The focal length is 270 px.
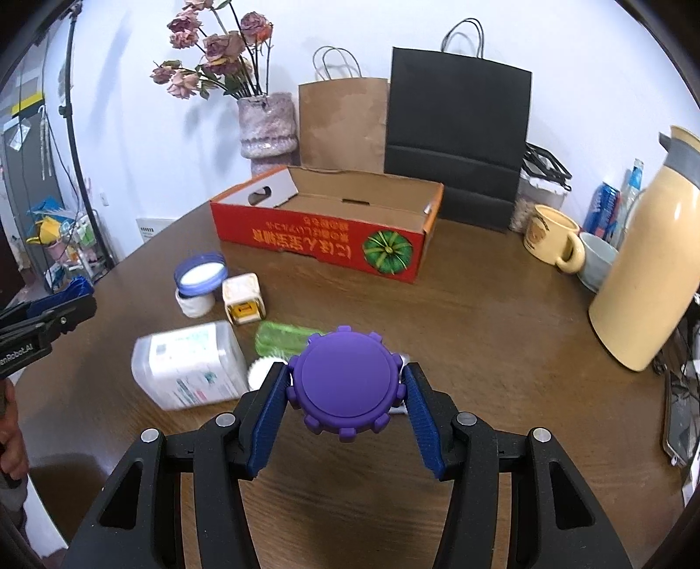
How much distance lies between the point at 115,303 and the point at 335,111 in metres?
0.527

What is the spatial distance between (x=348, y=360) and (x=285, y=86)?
661 millimetres

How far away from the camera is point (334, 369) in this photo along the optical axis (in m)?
0.108

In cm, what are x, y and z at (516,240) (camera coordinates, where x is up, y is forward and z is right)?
(10.4, 41.8, 31.6)

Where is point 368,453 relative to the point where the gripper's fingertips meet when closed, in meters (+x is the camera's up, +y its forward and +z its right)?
(-0.075, 0.039, 0.015)

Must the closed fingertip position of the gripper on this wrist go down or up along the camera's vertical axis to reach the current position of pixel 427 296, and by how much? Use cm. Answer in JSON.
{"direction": "up", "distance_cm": 3.8}

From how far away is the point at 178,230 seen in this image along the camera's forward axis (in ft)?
1.490

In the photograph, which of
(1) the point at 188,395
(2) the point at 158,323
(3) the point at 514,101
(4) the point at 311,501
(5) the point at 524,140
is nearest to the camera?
(4) the point at 311,501

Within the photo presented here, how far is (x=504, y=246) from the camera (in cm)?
39.6

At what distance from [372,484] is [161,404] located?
17.5 cm

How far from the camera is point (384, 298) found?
29.6 centimetres

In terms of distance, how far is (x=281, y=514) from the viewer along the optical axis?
132 mm

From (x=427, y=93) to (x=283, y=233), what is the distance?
342mm

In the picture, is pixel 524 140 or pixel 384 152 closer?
pixel 524 140

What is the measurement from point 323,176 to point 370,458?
1.620 ft

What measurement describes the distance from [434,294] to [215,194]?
2.509 ft

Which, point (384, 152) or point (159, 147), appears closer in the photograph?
point (384, 152)

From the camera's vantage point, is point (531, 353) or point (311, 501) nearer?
point (311, 501)

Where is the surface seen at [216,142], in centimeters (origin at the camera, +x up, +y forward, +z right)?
(45.5, 62.7, -38.1)

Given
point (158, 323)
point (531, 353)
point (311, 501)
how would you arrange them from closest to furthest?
point (311, 501)
point (531, 353)
point (158, 323)

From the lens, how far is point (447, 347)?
0.241 metres

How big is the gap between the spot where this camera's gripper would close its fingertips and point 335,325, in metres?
0.136

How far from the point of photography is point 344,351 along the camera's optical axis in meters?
0.113

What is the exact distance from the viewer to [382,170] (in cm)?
49.2

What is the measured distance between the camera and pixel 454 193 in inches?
17.14

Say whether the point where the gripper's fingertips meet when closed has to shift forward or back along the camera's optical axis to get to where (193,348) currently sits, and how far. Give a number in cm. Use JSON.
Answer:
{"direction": "forward", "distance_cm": 3.0}

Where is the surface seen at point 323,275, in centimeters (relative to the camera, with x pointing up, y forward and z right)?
(2.6, 32.8, -2.8)
